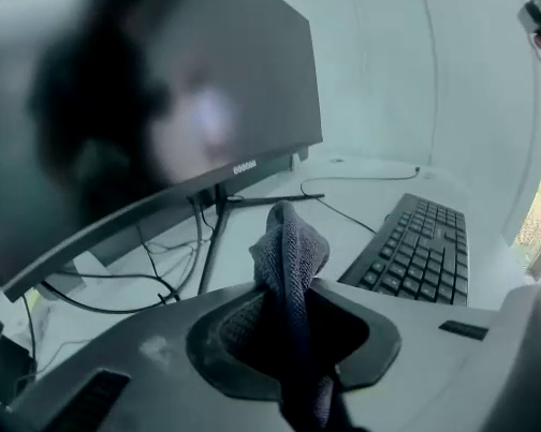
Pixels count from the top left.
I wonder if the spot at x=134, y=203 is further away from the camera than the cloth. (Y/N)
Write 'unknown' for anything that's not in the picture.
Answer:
Y
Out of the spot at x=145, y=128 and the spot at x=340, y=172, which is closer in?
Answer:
The spot at x=145, y=128
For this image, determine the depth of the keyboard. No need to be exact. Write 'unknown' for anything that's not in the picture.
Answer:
About 0.15 m
